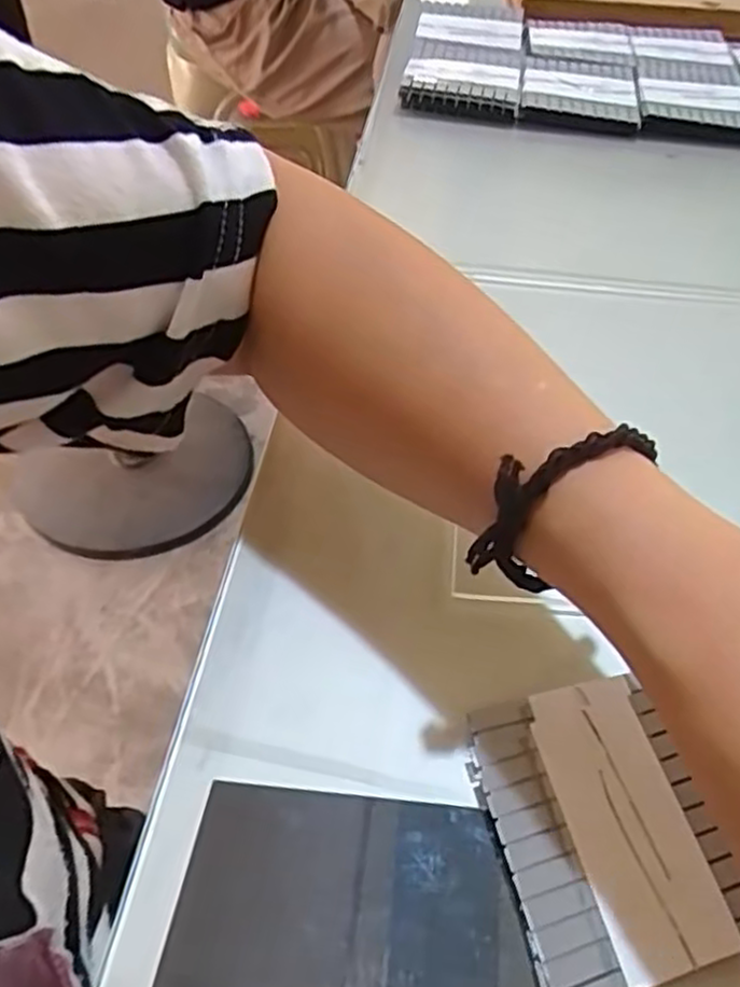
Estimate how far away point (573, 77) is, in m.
0.57
